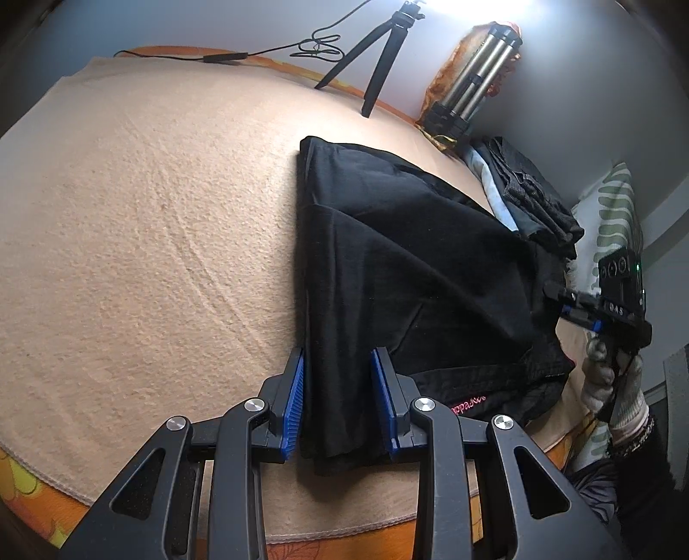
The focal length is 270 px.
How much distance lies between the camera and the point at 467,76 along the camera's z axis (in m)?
0.32

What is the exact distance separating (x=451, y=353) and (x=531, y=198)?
14.09 inches

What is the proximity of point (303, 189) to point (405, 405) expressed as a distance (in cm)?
14.7

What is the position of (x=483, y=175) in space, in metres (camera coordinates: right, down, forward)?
(0.264, -0.203, 0.404)

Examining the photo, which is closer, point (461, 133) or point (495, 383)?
point (495, 383)

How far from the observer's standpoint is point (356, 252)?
0.483ft

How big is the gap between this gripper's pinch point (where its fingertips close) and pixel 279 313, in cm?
3.8

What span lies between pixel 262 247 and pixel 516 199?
399mm

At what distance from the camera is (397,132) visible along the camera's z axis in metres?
0.35

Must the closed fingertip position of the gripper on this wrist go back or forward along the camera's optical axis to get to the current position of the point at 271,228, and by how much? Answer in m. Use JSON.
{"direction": "forward", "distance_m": 0.031}

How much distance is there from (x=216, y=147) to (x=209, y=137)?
17 mm

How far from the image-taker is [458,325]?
0.17m

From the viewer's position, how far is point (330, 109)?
0.29 m

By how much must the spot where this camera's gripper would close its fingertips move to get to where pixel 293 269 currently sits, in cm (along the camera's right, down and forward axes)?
(-2.7, -4.5, 2.3)

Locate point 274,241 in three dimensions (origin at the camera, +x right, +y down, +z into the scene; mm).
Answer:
(-40, -28, 158)

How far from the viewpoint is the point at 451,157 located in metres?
0.42

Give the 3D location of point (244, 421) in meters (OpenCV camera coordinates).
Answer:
(-0.029, 0.041, 0.069)

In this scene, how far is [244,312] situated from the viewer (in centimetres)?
12.8

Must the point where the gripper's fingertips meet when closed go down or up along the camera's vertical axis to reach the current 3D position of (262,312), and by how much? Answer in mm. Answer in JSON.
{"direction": "up", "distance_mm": 21}

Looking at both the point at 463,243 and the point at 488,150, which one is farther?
the point at 488,150

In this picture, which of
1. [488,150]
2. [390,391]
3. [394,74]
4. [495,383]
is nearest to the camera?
[390,391]

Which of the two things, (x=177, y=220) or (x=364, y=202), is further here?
(x=364, y=202)

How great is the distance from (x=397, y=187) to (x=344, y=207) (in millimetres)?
54

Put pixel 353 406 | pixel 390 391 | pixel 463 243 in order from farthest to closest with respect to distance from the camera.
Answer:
pixel 463 243 > pixel 353 406 > pixel 390 391

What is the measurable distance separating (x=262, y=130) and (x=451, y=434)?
0.26 metres

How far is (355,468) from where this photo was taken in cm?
11.0

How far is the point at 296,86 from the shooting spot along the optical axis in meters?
0.29
